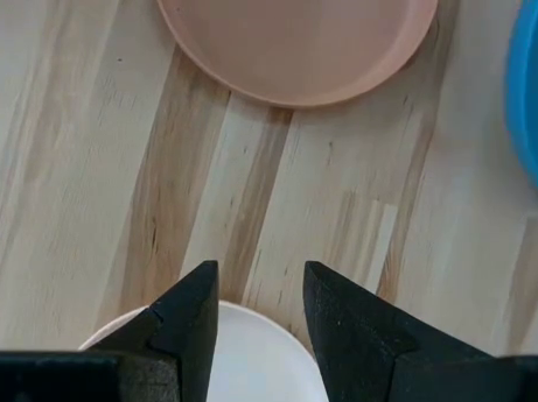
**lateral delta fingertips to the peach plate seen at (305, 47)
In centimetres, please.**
Right: 4.0 cm.

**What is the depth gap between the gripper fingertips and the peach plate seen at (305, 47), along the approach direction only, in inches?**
7.2 in.

